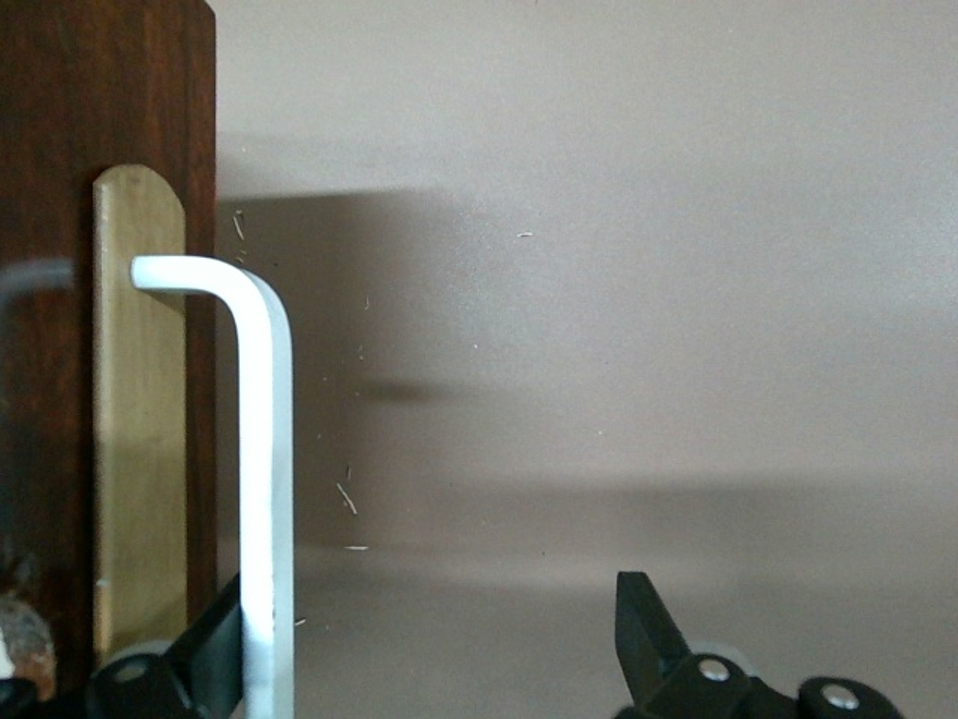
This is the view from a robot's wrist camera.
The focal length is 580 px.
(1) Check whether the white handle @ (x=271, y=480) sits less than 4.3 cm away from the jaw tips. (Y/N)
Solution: N.
